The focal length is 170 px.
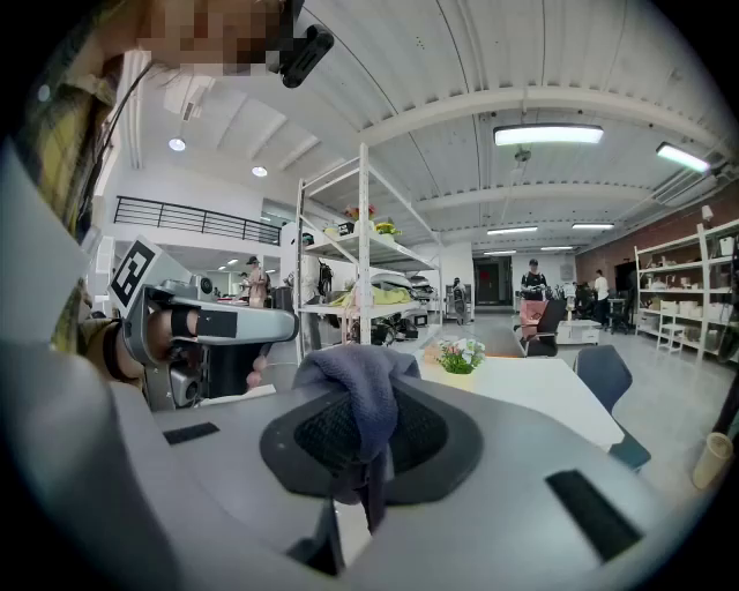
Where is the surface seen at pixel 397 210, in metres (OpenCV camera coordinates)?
(0.218, -0.741, 1.527)

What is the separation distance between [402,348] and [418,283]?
951mm

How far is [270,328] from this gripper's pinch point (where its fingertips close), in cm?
7.4

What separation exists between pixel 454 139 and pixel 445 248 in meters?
4.586

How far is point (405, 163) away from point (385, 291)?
2052 millimetres

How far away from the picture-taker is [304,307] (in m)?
1.149

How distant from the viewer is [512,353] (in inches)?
44.94

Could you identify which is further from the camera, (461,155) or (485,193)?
(485,193)

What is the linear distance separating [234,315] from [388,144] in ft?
8.356

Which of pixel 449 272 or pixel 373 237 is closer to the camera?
pixel 373 237

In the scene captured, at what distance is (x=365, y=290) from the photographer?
856mm

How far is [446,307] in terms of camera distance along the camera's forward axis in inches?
234.63

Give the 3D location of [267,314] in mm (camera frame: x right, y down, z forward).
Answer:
(-78, 18, 114)

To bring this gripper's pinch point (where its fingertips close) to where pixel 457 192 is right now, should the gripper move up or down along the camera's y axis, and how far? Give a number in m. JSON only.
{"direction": "up", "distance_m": 1.895}

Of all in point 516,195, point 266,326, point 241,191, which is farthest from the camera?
point 241,191

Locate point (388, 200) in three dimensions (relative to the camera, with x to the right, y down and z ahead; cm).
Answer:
(11.8, -74.5, 134.2)

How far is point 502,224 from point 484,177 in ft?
8.221

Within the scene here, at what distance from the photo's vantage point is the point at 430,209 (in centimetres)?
321.2

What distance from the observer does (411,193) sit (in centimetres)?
300.3

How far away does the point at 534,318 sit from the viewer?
2.670 m

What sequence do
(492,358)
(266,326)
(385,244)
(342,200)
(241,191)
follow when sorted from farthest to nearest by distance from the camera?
(241,191) > (342,200) > (385,244) > (492,358) > (266,326)

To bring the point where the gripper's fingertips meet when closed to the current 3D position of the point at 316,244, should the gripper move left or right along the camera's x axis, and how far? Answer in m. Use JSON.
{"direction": "left", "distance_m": 0.375}

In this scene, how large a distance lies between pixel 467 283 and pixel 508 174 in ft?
13.437

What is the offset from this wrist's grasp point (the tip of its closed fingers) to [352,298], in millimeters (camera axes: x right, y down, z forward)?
(-116, -7, 881)

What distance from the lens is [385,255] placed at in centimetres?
157.6

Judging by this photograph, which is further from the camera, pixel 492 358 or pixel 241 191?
pixel 241 191

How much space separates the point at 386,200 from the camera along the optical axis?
1342mm
